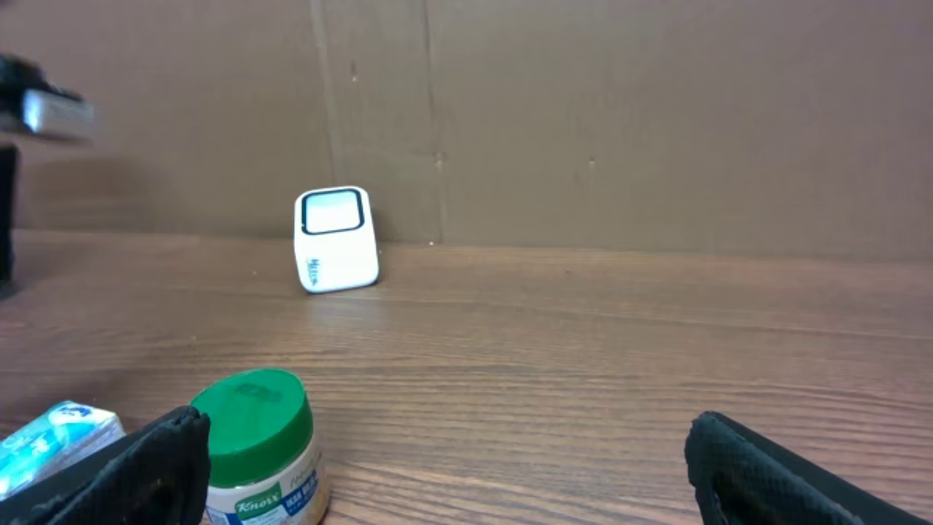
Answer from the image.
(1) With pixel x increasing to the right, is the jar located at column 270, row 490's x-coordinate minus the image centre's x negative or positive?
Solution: negative
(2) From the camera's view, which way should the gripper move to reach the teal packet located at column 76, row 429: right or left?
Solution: left
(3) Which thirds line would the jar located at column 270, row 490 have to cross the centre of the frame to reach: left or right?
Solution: right
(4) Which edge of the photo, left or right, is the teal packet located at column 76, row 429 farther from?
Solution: right
